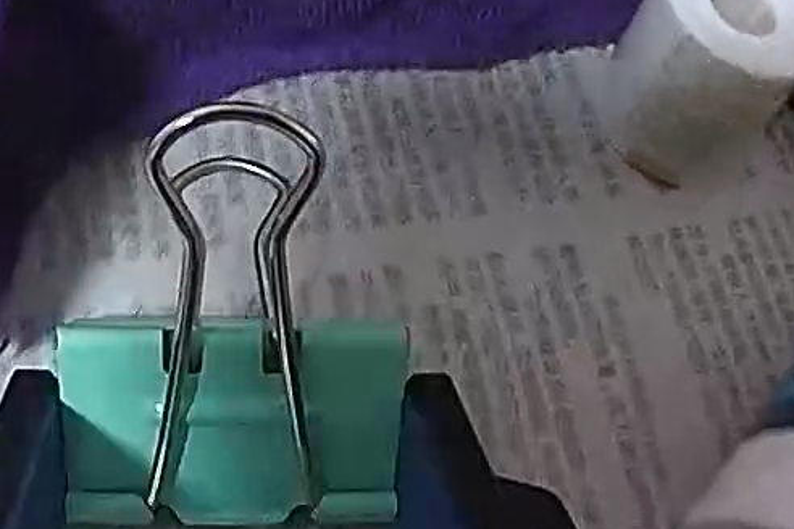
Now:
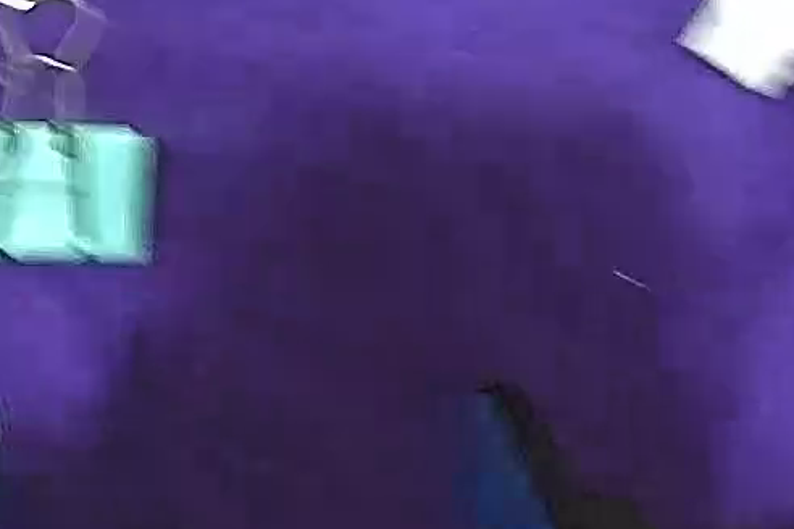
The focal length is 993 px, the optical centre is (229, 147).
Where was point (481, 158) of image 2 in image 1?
out of view
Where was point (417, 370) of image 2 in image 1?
out of view
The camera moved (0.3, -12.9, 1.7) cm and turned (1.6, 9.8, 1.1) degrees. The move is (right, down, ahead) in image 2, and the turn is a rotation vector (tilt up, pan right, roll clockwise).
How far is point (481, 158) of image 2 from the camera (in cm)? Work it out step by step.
In image 1: out of view, so can't triangulate
Depth ~ 23.8 cm
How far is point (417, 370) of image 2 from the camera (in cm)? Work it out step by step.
In image 1: out of view, so can't triangulate
Depth ~ 20.1 cm
